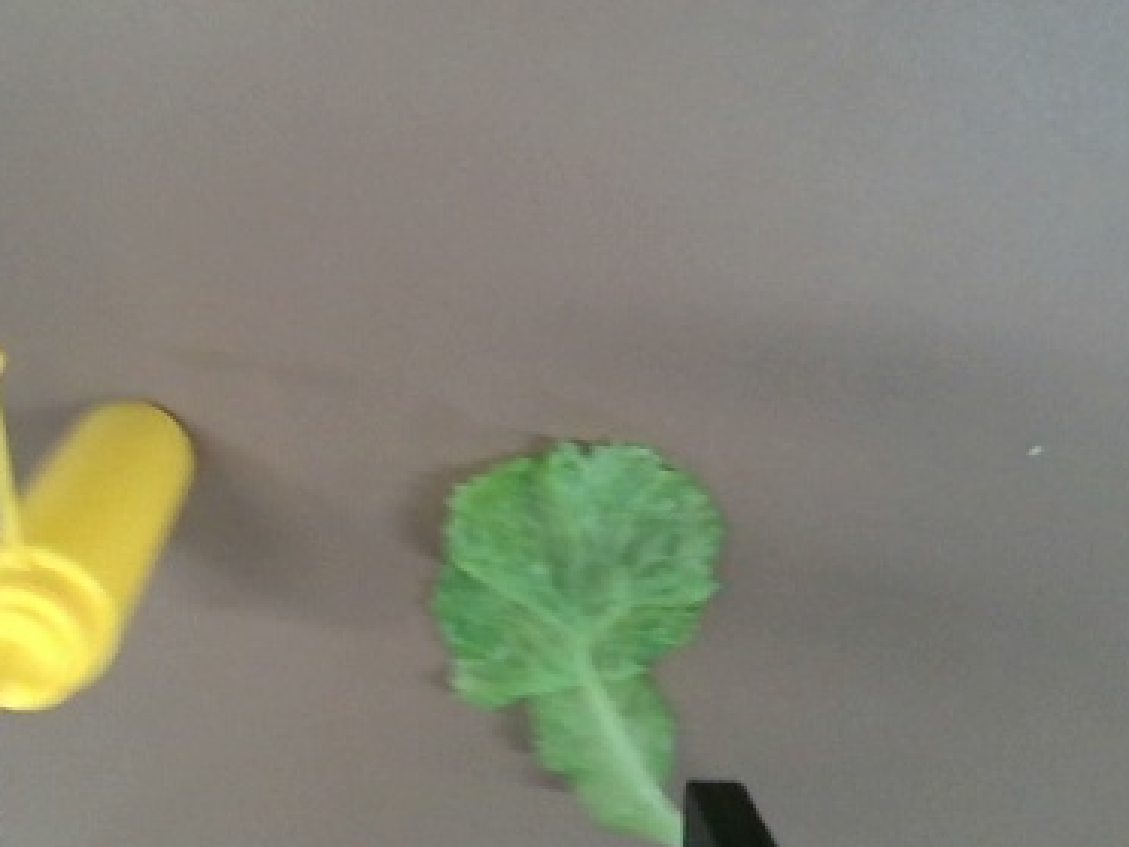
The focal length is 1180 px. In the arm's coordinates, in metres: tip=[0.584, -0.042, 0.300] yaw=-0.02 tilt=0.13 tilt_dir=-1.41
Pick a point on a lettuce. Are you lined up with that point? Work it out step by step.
Lettuce: at (584, 547)
Where the gripper would land: (371, 353)
Error right in the image ≈ 0.081 m
Error up in the image ≈ -0.075 m
Image right, in the arm's axes = (cos(yaw), sin(yaw)) = (cos(-0.02), sin(-0.02)) = (1.000, -0.020)
Image up, in the arm's axes = (-sin(yaw), cos(yaw)) = (0.020, 1.000)
Move = error right · image right + error up · image up = 0.081 · (1.000, -0.020) + (-0.075) · (0.020, 1.000) = (0.080, -0.077) m
Goal = tip + move = (0.584, -0.042) + (0.080, -0.077) = (0.664, -0.119) m
Length of the move = √(0.080² + (-0.077)²) = 0.111 m
Lined up (within 0.02 m)? 0.111 ≥ 0.02, so no
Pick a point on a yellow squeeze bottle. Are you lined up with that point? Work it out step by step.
Yellow squeeze bottle: at (37, 602)
Where the gripper would land: (371, 353)
Error right in the image ≈ -0.089 m
Error up in the image ≈ -0.035 m
Image right, in the arm's axes = (cos(yaw), sin(yaw)) = (cos(-0.02), sin(-0.02)) = (1.000, -0.020)
Image up, in the arm's axes = (-sin(yaw), cos(yaw)) = (0.020, 1.000)
Move = error right · image right + error up · image up = -0.089 · (1.000, -0.020) + (-0.035) · (0.020, 1.000) = (-0.090, -0.033) m
Goal = tip + move = (0.584, -0.042) + (-0.090, -0.033) = (0.494, -0.075) m
Length of the move = √((-0.090)² + (-0.033)²) = 0.096 m
Lined up (within 0.02 m)? 0.096 ≥ 0.02, so no
